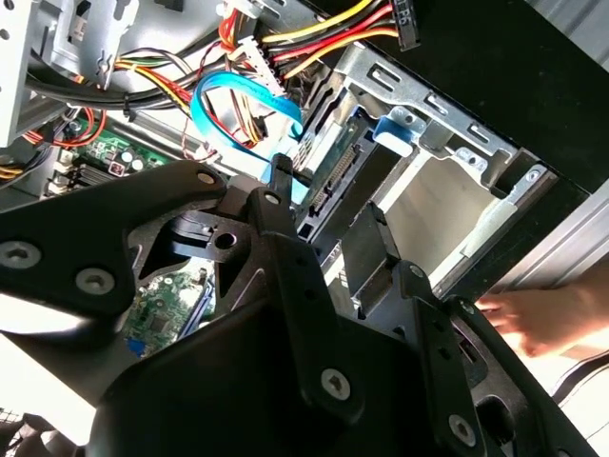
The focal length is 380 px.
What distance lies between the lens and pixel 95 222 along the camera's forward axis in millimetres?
77

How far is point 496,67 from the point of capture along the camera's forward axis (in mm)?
128

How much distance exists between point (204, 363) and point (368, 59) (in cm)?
11.2

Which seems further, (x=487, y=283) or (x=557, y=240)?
(x=557, y=240)

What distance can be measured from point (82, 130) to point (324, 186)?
22.3cm

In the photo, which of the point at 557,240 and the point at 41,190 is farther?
the point at 557,240

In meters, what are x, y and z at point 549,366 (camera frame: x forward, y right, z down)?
(0.480, 0.317, 0.180)

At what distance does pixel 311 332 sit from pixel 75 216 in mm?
53

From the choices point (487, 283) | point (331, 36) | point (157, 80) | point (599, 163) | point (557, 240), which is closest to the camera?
point (331, 36)

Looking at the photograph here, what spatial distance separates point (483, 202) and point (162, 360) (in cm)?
16.6

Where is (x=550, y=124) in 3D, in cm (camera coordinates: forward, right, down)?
(14.0, 9.3, -3.9)

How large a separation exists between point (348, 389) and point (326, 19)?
11.0cm

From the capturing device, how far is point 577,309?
1.347 ft

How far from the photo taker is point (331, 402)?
0.061 m

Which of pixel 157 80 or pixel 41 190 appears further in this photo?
pixel 41 190

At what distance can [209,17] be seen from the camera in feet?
0.866

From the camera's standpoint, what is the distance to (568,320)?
1.335ft

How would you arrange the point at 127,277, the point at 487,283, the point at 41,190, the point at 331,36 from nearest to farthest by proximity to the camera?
the point at 127,277 → the point at 331,36 → the point at 487,283 → the point at 41,190

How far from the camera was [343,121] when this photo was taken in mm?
166

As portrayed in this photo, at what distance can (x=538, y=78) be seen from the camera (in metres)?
0.131

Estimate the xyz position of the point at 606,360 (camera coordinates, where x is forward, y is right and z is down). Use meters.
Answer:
(0.464, 0.378, 0.167)

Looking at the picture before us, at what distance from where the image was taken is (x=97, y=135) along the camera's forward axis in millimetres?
276
